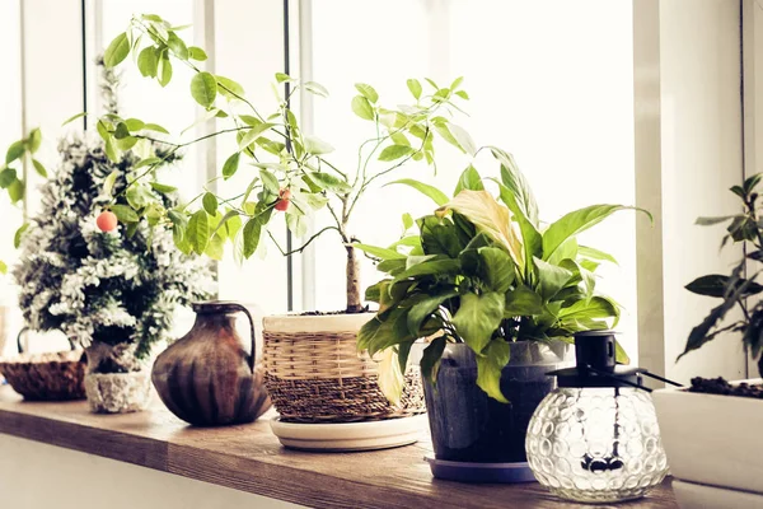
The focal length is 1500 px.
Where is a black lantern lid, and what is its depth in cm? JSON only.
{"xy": [598, 364], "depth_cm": 133.1}
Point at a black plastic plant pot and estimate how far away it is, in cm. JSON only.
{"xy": [485, 414], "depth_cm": 141.7}
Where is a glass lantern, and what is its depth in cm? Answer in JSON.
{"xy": [597, 429], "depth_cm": 132.6}
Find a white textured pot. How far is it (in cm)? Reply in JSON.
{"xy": [328, 372], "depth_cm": 163.3}
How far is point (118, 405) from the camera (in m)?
2.096
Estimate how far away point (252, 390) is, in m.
1.882
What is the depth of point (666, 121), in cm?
152.5
